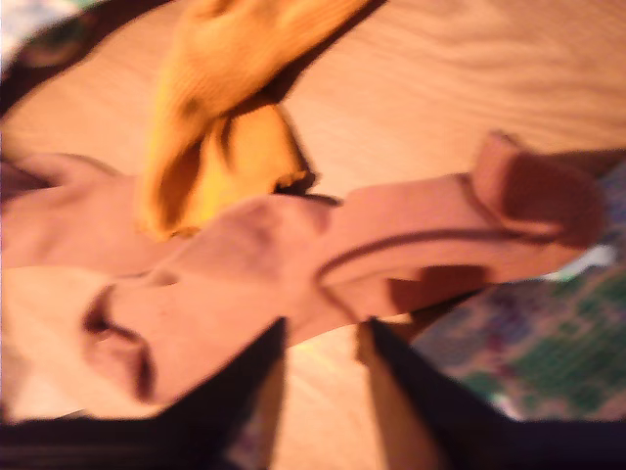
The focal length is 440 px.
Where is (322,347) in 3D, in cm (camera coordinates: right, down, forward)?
(0.1, 5.5, 22.1)

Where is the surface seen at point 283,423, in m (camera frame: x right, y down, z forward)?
(-0.018, 0.094, 0.226)

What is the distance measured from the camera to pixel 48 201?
0.241m

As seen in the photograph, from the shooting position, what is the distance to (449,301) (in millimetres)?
200

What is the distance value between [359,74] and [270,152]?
0.190 ft

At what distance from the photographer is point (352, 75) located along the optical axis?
217 millimetres

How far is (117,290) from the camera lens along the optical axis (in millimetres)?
223

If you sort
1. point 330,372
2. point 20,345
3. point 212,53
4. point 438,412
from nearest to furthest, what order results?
point 438,412, point 212,53, point 330,372, point 20,345

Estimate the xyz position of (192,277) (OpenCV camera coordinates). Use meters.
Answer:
(-0.059, 0.019, 0.205)

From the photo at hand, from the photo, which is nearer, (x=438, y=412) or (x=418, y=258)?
(x=438, y=412)

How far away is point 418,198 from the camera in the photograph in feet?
0.566

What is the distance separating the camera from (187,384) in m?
0.237

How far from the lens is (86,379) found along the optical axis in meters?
0.253

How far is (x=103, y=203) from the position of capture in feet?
0.795

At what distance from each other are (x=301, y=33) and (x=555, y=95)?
4.60 inches

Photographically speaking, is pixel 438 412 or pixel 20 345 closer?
pixel 438 412

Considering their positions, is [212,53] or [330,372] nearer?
[212,53]

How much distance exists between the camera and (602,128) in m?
0.191

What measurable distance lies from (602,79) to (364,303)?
142 mm

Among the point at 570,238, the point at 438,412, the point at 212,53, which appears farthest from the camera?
the point at 212,53

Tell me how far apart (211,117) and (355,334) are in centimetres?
12.3

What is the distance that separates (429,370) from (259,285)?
0.118 meters

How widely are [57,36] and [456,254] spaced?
23.5cm
